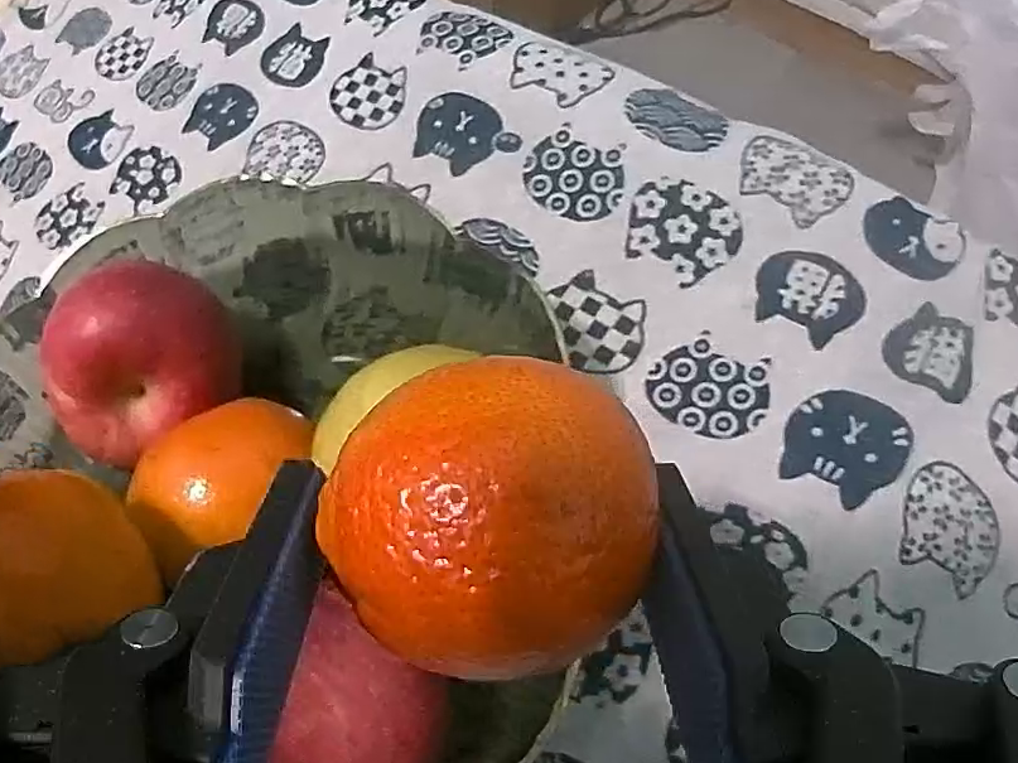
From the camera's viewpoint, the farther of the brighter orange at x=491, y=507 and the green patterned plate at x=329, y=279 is the green patterned plate.
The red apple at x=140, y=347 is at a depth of 23 cm.
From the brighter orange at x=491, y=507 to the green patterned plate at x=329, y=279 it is 23 cm.
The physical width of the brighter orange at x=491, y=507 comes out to 4 cm.
